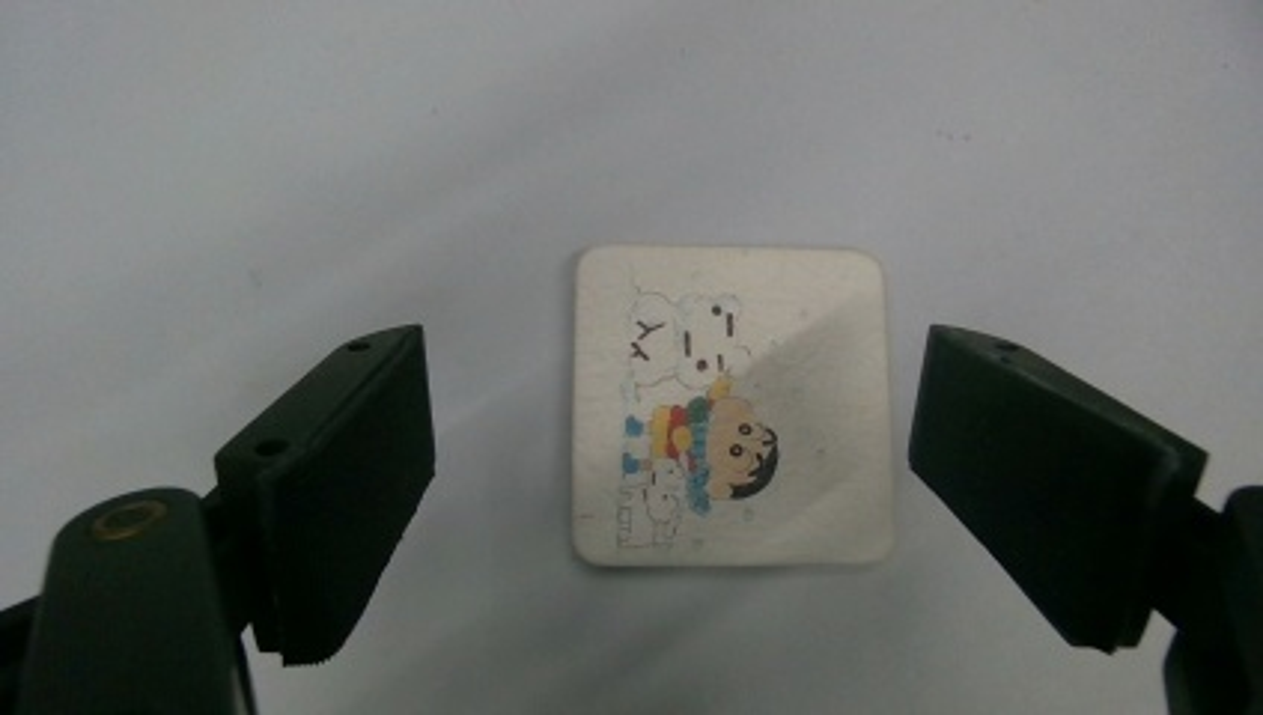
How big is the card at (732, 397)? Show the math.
True size ≈ 5.8 cm
Opposite edges: (732, 248), (732, 564)
Apparent size = 564 - 248 = 316 px
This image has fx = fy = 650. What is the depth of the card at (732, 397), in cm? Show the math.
Depth = focal length × true size / apparent size = 650 × 5.8 / 316 = 11.9 cm
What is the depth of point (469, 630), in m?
0.11
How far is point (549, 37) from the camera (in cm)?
12.8
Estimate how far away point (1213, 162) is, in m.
0.13
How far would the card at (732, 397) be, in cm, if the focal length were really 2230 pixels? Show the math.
Depth = focal length × true size / apparent size = 2230 × 5.8 / 316 = 40.9 cm
